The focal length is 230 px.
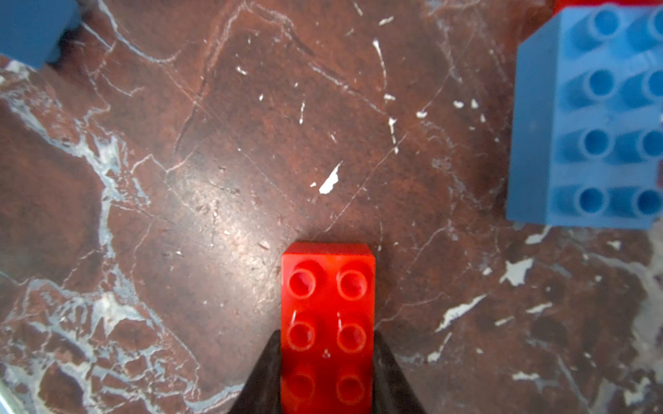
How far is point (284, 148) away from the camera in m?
0.098

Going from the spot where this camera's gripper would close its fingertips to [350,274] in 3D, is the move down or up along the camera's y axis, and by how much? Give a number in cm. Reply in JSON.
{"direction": "up", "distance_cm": 3.0}

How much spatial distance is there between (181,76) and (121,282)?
0.089 meters

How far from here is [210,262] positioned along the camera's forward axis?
10.2 cm

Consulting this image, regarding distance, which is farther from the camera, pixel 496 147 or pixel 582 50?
pixel 496 147

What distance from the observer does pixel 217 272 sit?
102 mm

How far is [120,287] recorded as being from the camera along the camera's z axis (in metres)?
0.106

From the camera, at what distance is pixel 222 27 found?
0.320 feet

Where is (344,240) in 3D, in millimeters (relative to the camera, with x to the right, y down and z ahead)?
(9, 13, 98)

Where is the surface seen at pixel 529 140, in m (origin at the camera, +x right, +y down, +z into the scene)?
(0.073, -0.022, 0.082)

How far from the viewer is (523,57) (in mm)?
86

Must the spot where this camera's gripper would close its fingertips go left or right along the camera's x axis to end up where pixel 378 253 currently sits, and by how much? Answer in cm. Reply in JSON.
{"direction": "right", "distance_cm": 2.4}

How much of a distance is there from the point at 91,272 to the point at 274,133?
0.335 feet

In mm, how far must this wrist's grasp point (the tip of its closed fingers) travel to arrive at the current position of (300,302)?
27

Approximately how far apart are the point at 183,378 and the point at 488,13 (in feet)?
0.631

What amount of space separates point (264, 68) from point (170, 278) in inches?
3.72

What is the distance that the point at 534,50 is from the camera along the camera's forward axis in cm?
8.2

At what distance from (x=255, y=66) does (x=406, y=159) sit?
0.072m

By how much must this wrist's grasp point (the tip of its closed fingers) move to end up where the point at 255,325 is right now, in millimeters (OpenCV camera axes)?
(-28, -3, 8)

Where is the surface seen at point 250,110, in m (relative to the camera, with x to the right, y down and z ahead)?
(-0.031, -0.039, 0.098)

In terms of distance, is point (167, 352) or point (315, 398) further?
point (167, 352)

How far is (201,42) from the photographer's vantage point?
3.87 inches

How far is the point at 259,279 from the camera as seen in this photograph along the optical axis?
0.101 meters

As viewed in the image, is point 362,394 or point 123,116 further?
point 123,116
